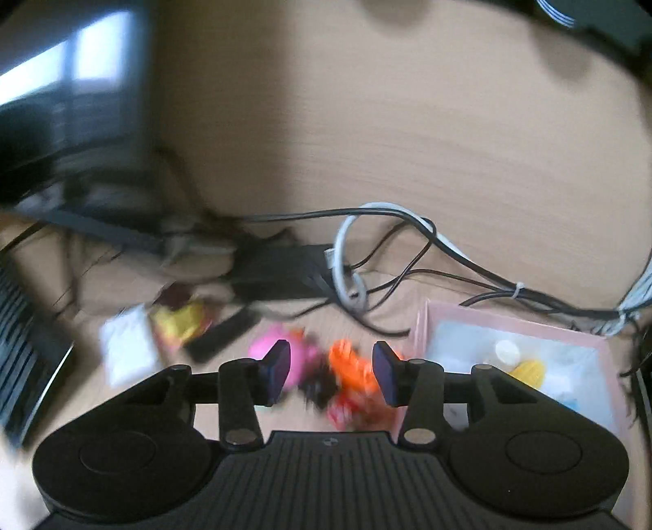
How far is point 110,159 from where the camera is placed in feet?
0.566

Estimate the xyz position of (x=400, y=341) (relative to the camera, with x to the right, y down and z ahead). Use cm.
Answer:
(6.5, 6.3, 27.7)

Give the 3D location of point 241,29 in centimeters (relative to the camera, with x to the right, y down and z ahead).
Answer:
(-8.5, -23.1, 21.0)

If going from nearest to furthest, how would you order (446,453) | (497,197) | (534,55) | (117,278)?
1. (446,453)
2. (534,55)
3. (497,197)
4. (117,278)

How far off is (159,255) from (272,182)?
0.490 feet

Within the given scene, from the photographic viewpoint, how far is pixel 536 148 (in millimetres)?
204

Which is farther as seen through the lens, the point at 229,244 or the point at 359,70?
the point at 229,244

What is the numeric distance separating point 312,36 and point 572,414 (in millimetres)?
294

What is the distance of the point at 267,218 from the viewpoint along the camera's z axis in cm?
27.3

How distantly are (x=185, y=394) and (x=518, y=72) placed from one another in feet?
0.955

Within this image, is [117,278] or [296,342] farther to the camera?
[117,278]

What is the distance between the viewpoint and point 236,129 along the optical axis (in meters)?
0.281

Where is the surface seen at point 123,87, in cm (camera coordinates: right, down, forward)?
(-13.6, -12.2, 13.7)

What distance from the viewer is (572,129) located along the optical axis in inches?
7.04

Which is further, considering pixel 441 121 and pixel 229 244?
pixel 229 244

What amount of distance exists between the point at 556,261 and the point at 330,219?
0.248 m

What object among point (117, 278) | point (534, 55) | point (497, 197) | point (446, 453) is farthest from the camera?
point (117, 278)

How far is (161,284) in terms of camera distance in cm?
31.0

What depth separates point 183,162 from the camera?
32.3cm

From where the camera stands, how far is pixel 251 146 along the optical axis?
0.952 feet

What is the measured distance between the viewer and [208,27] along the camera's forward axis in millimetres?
212

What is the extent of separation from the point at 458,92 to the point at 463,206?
0.106m

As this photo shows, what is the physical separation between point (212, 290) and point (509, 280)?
12.56 inches
